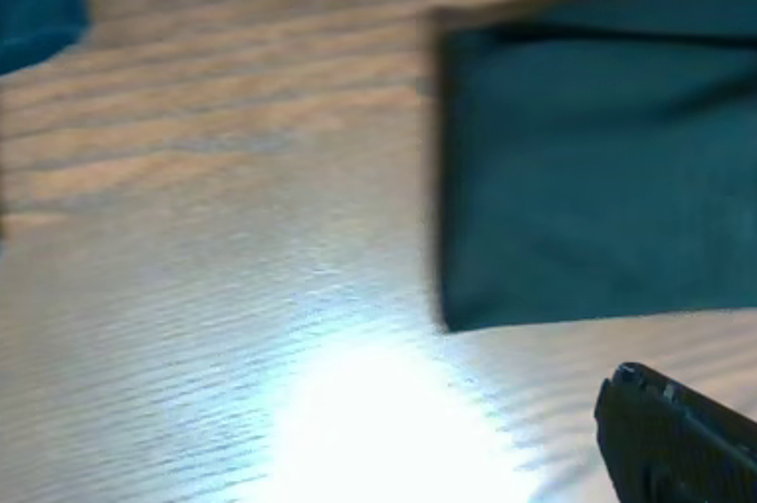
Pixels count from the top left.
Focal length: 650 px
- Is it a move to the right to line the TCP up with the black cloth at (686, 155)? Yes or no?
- Yes.
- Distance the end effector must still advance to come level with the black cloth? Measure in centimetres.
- It's 20.4 cm.
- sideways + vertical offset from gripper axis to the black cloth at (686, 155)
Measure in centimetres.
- Shift 18.5 cm right and 5.3 cm down.
